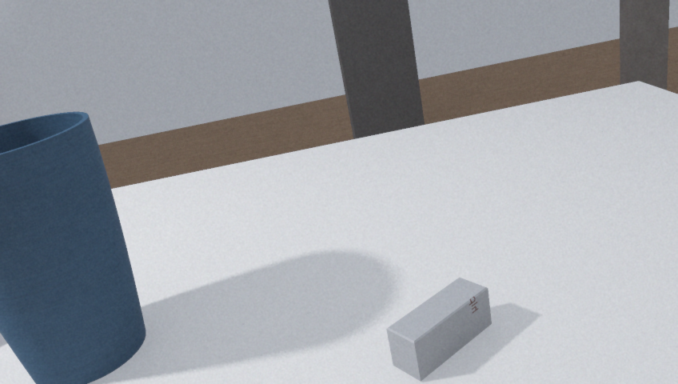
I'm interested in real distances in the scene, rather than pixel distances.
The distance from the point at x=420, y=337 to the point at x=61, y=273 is 20 cm.
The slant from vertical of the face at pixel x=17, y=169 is 2°.
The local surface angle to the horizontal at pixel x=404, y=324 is 0°.
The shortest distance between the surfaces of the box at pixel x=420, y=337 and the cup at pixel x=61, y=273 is 17 cm.
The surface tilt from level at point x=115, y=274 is 84°.
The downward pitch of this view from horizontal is 22°.
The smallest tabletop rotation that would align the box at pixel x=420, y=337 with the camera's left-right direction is 40°.
